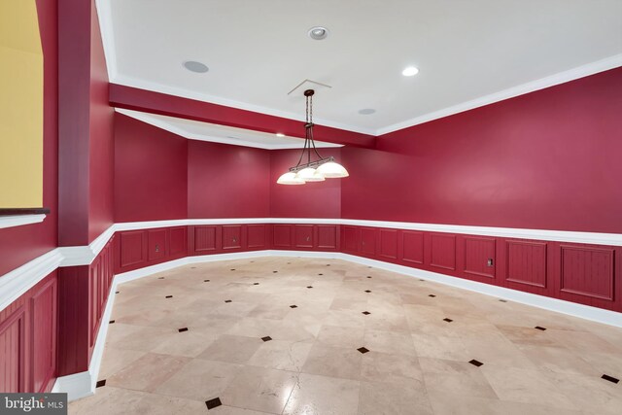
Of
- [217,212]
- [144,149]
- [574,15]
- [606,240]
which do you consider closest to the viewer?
[574,15]

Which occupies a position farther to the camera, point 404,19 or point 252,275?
point 252,275

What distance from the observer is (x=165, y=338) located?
2.77 m

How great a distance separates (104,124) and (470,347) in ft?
15.2

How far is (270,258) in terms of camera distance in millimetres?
7035

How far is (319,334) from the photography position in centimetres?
286

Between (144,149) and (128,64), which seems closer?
(128,64)

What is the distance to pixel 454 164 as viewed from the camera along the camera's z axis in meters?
4.78

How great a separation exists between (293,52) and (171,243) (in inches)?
191

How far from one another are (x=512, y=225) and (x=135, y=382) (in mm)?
5079

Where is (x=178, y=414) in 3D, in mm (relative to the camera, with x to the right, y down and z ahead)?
(-895, 1397, 1758)

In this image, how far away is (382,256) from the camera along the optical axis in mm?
6039

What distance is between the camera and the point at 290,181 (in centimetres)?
434

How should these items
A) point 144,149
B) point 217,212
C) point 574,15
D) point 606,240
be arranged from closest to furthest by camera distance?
point 574,15 < point 606,240 < point 144,149 < point 217,212

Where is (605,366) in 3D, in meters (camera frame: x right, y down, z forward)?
(2.62, 1.41, 2.31)

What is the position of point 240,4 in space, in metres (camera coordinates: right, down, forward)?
(-0.64, -1.83, 2.35)

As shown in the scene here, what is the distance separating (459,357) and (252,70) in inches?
159

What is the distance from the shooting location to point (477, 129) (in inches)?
175

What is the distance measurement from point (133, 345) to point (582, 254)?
5.45 meters

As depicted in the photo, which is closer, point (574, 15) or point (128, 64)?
point (574, 15)

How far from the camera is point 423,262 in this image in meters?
5.23

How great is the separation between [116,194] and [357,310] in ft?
15.4

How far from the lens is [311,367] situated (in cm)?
228
